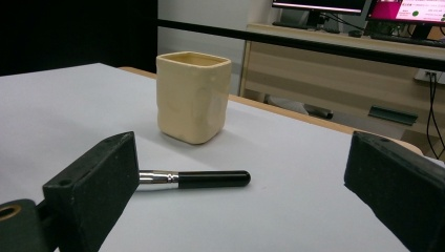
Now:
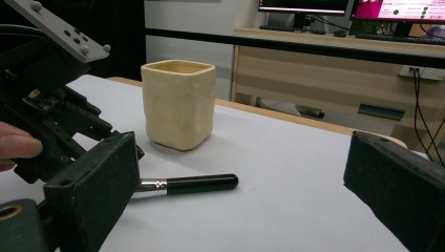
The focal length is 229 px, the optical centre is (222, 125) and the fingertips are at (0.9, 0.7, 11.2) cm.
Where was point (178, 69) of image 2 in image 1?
[194, 62]
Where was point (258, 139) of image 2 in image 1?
[270, 136]
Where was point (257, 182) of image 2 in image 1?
[268, 180]
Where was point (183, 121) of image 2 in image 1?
[196, 114]
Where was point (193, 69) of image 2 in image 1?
[209, 62]
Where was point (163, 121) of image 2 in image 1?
[175, 113]
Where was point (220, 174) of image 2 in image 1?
[233, 171]
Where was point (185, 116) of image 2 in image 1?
[198, 109]
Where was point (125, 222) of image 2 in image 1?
[133, 214]
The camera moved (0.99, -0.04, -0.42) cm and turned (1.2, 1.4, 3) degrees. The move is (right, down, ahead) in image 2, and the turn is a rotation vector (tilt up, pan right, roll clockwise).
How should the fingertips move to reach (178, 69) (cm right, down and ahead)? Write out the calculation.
In image 1: (194, 62)
Lens distortion: small
Without the rotation = (194, 62) rotated by (-1.2, -1.4, -3) degrees = (185, 69)
Parallax in x = 185 - 178 = 7 px, too small to triangulate
Estimated depth ≈ 35.3 cm
Right of the camera = (x - centre x) × depth / focal length = (178 - 222) × 35.3 / 229 = -6.8 cm
Down from the camera = (y - centre y) × depth / focal length = (69 - 125) × 35.3 / 229 = -8.6 cm
From the fingertips = (right, down, depth) - fingertips = (-6.8, -8.6, 35.3) - (0.9, 0.7, 11.2) = (-7.7, -9.3, 24.1) cm
Between the fingers? no
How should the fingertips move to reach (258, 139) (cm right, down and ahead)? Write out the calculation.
In image 1: (270, 136)
Lens distortion: small
Without the rotation = (270, 136) rotated by (-1.2, -1.4, -3) degrees = (265, 138)
Parallax in x = 265 - 258 = 7 px, too small to triangulate
Estimated depth ≈ 37.0 cm
Right of the camera = (x - centre x) × depth / focal length = (258 - 222) × 37.0 / 229 = 5.8 cm
Down from the camera = (y - centre y) × depth / focal length = (139 - 125) × 37.0 / 229 = 2.3 cm
From the fingertips = (right, down, depth) - fingertips = (5.8, 2.3, 37.0) - (0.9, 0.7, 11.2) = (4.9, 1.6, 25.8) cm
Between the fingers? no
